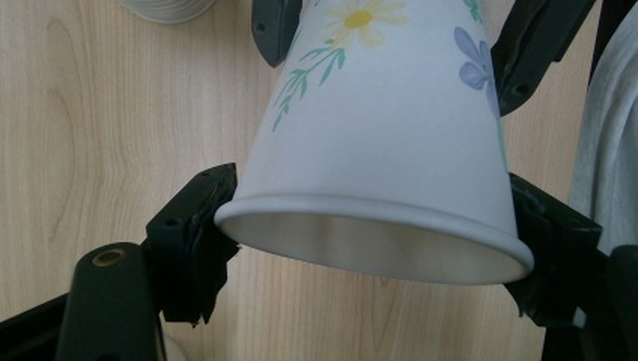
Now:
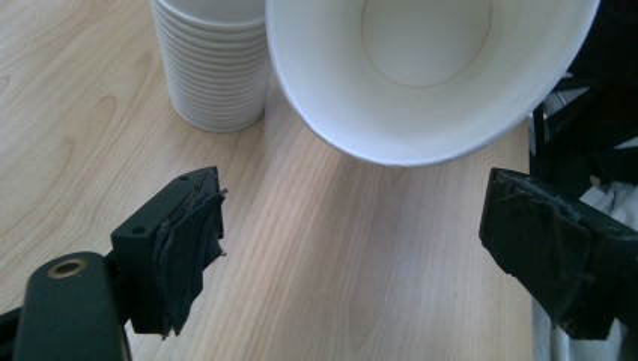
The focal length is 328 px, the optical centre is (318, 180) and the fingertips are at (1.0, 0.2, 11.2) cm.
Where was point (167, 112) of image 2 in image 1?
[122, 15]
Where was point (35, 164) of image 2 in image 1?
[45, 127]
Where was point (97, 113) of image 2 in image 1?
[56, 48]
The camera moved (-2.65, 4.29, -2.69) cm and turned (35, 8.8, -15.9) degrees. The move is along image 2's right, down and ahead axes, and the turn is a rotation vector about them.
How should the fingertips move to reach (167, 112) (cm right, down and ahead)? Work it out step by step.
In image 1: (122, 15)
Lens distortion: small
Corrected for the turn = (122, 15) rotated by (-35, -8.8, 15.9) degrees = (107, 170)
Parallax in x = 107 - 167 = -60 px
Pixels from centre = 107 - 318 = -211 px
Depth = (focal length * move right - pixels from centre * move ahead) / parallax = (328 * (-2.65) - (-211) * (-2.69)) / (-60) = (-869.2 - 567.59) / (-60) = -1436.79 / (-60) = 23.9 cm
Right of the camera = (x - centre x) * depth / focal length = (167 - 318) * 23.9 / 328 = -11.0 cm
Down from the camera = (y - centre y) * depth / focal length = (112 - 180) * 23.9 / 328 = -5.0 cm
From the fingertips = (right, down, depth) - fingertips = (-11.0, -5.0, 23.9) - (1.0, 0.2, 11.2) = (-12.0, -5.2, 12.7) cm
Would the fingertips close on that exact spot? no
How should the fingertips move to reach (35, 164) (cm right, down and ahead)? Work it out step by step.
In image 1: (45, 127)
Lens distortion: small
Corrected for the turn = (45, 127) rotated by (-35, -8.8, 15.9) degrees = (-59, 244)
Parallax in x = -59 - 35 = -94 px
Pixels from centre = -59 - 318 = -377 px
Depth = (focal length * move right - pixels from centre * move ahead) / parallax = (328 * (-2.65) - (-377) * (-2.69)) / (-94) = (-869.2 - 1014.13) / (-94) = -1883.33 / (-94) = 20.0 cm
Right of the camera: about -17.5 cm
Down from the camera: about -1.0 cm
From the fingertips = (right, down, depth) - fingertips = (-17.5, -1.0, 20.0) - (1.0, 0.2, 11.2) = (-18.5, -1.2, 8.8) cm
Would the fingertips close on that exact spot? no
